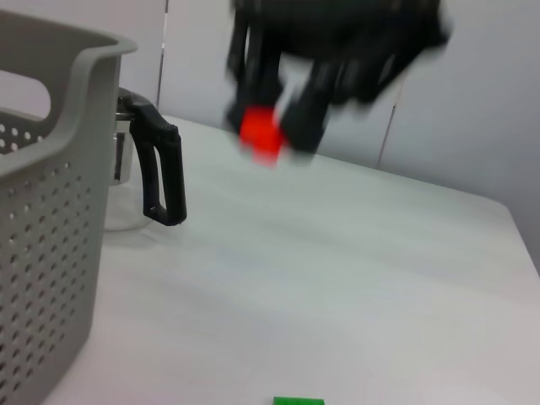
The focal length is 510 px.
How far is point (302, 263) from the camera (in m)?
0.499
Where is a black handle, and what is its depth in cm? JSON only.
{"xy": [153, 134], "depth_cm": 44.5}
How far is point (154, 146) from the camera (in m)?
0.450
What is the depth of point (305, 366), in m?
0.363
